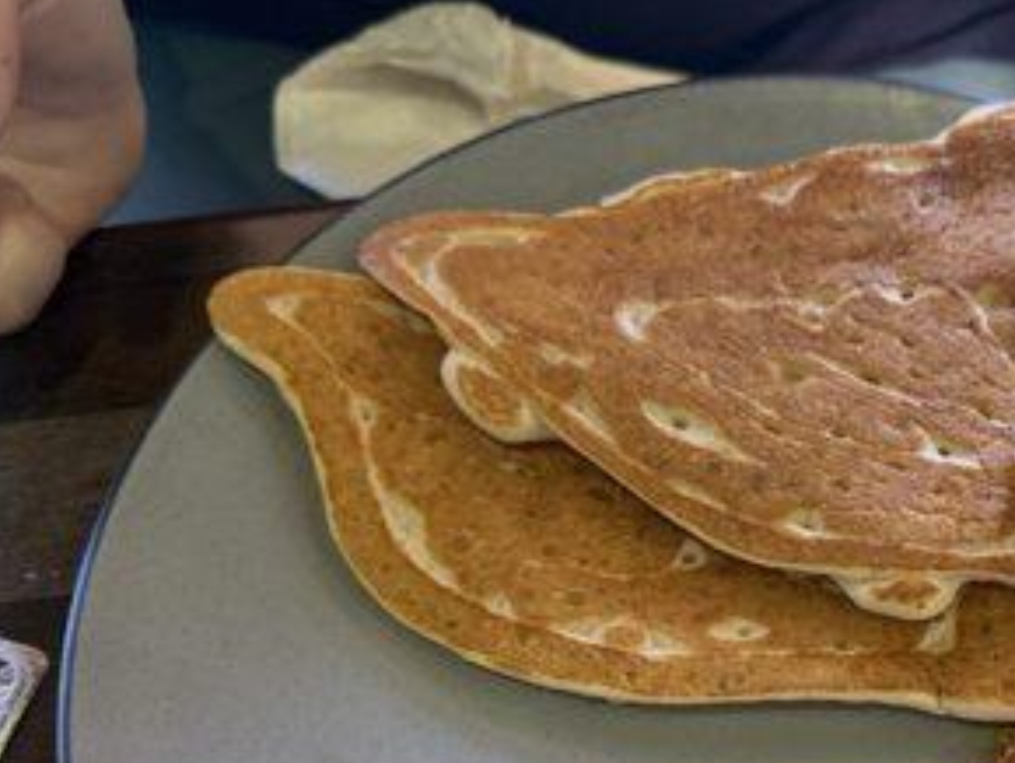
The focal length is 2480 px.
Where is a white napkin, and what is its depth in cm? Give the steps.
Position in the image: (428, 92)
Edge pixels: (278, 131), (673, 75)
Span in pixels = √((673 − 278)² + (131 − 75)²) = 399 px
Physical span ≈ 9.4 cm
Distance = focal length × physical span ÷ span in pixels = 2480 × 9.4 ÷ 399 = 58.4 cm
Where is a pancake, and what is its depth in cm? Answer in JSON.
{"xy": [603, 551], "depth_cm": 44.3}
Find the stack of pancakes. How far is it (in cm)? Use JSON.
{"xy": [764, 421], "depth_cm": 44.5}
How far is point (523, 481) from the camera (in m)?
0.45
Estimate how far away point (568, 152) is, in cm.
48.2
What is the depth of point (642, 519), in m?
0.45
